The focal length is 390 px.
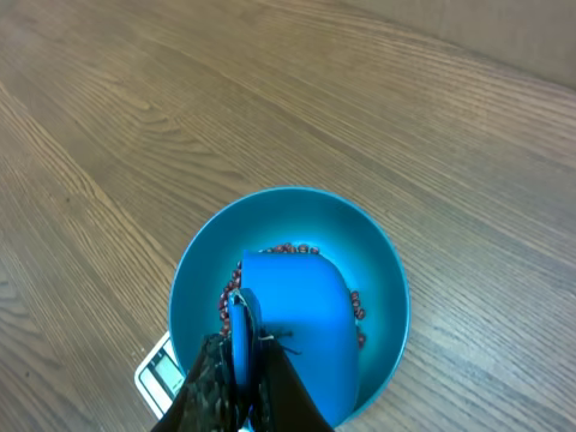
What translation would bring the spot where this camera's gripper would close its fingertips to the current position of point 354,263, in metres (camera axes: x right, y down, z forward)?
(0.061, 0.003, 0.221)

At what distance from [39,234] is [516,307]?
1.717ft

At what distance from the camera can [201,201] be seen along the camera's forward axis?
43.2cm

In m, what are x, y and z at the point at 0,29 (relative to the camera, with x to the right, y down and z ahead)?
(-0.545, -0.355, 0.685)

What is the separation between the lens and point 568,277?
32.5cm

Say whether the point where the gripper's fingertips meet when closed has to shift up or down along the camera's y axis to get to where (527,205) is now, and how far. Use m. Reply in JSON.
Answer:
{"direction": "up", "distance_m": 0.043}

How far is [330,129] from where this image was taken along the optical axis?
429 millimetres

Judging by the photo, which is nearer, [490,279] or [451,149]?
[490,279]

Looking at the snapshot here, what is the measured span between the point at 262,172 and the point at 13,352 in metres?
0.35

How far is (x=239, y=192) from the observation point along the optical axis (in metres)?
0.42

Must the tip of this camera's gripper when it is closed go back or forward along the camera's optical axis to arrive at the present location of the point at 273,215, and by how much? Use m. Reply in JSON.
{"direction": "forward", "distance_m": 0.224}

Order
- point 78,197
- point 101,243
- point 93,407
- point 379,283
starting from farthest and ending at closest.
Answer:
point 78,197 → point 101,243 → point 93,407 → point 379,283

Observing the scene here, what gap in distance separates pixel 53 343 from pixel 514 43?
22.29 inches

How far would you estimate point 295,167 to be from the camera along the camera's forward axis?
1.379 ft

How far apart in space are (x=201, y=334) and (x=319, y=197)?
0.462 ft

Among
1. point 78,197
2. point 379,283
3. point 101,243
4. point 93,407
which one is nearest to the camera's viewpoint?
point 379,283

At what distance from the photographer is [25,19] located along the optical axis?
0.67 metres

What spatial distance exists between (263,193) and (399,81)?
0.23 meters

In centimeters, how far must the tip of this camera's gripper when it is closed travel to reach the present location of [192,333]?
21.5

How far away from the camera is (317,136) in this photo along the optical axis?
0.43 meters

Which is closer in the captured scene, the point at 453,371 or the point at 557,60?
the point at 453,371

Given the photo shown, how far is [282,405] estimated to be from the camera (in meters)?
0.06

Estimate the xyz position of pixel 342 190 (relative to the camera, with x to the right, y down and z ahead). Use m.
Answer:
(0.054, -0.026, 0.398)

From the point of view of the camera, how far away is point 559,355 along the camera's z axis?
1.006 ft

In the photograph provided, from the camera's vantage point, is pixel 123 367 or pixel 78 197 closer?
pixel 123 367

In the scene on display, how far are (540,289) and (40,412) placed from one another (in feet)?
1.58

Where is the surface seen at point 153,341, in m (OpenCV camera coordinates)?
(-0.137, 0.127, 0.382)
